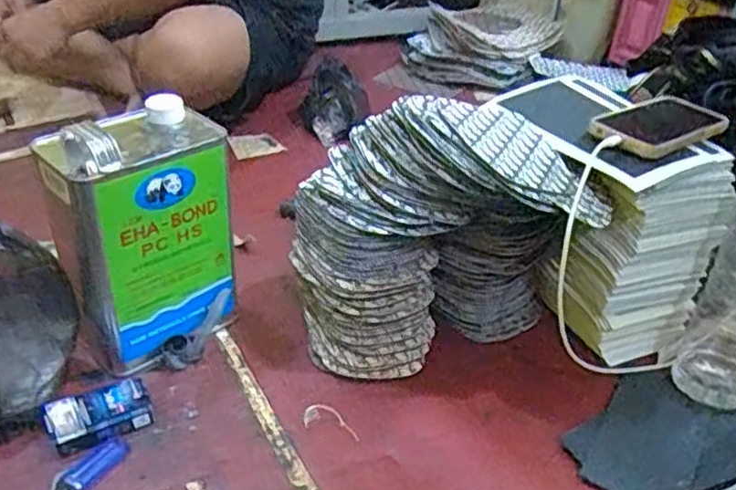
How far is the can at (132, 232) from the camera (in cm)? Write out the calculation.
Edges: (121, 113), (184, 362)
Actual size across the view ≈ 27.4 cm
Size in pixels = √((184 - 121)² + (362 - 113)²) = 257 px
Focal length ≈ 710 px
Distance from the camera = focal length · actual size / size in pixels = 710 · 27.4 / 257 = 75.7 cm
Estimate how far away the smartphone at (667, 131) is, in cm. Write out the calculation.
Edges: (588, 132), (728, 120)
Actual size across the view ≈ 14.7 cm
Size in pixels = √((728 - 588)² + (132 - 120)²) = 141 px
Distance from the camera = focal length · actual size / size in pixels = 710 · 14.7 / 141 = 74.0 cm
